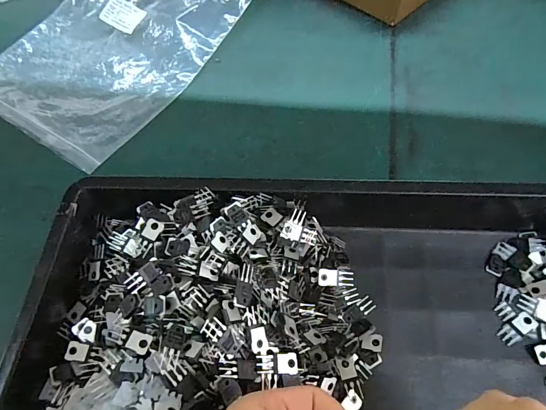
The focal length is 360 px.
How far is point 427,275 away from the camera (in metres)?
0.362

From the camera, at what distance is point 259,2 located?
1.946 feet

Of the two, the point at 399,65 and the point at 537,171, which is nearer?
the point at 537,171

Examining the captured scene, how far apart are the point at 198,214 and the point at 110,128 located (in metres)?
0.233

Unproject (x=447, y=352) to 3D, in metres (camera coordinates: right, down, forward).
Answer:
(0.160, 0.136, 0.330)

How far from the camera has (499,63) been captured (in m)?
0.497

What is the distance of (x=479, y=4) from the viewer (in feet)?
1.849

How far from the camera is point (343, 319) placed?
34.0 centimetres

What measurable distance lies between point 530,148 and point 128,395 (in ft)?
1.576

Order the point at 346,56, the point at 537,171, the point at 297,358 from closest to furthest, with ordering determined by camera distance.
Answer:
the point at 297,358, the point at 537,171, the point at 346,56

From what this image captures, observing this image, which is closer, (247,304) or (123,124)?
(247,304)

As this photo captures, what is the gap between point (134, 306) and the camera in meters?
0.300

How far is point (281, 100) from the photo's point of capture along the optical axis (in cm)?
49.6

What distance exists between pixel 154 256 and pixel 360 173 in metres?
0.247

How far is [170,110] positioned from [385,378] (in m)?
0.410

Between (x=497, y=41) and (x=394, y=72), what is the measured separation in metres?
0.166

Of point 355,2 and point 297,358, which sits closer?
point 297,358

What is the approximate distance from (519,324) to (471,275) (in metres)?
0.056

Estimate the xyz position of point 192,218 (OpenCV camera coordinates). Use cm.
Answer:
(-7.4, 1.2, 33.2)

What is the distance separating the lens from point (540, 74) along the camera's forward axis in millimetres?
481

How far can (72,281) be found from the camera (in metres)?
0.343

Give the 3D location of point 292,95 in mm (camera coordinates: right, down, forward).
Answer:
(28, -153, 501)

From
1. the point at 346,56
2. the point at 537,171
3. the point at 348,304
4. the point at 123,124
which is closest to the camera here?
the point at 348,304
